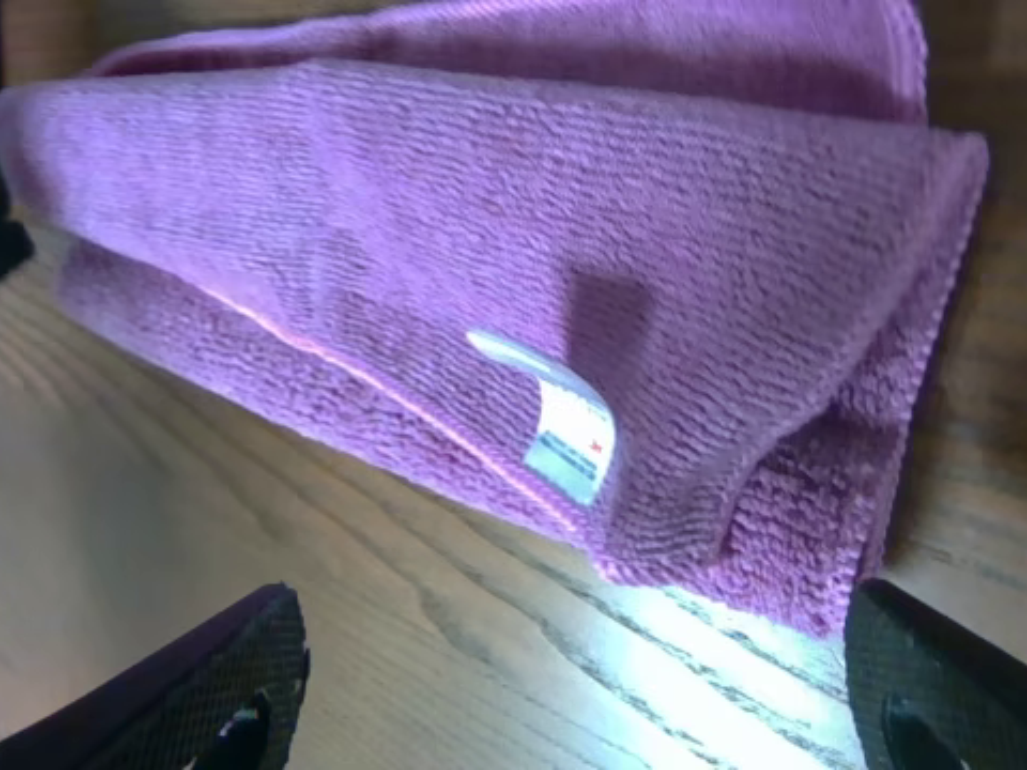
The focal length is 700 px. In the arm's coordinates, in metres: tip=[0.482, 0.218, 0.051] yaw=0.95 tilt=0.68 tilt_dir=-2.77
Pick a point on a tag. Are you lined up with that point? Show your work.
Tag: pixel (568, 456)
Spot straight below the gripper: (644, 585)
Offset right in the picture ≈ -0.020 m
Offset up in the picture ≈ 0.018 m
Picture right, in the arm's axes = (cos(yaw), sin(yaw)) = (cos(0.95), sin(0.95)) = (0.582, 0.813)
Picture up, in the arm's axes = (-sin(yaw), cos(yaw)) = (-0.813, 0.582)
Move = offset right · picture right + offset up · picture up = -0.020 · (0.582, 0.813) + 0.018 · (-0.813, 0.582) = (-0.026, -0.006) m
New position = tip + move = (0.482, 0.218) + (-0.026, -0.006) = (0.456, 0.212) m
Length of the move = √((-0.026)² + (-0.006)²) = 0.027 m
Lined up (within 0.02 m)? 0.027 ≥ 0.02, so no
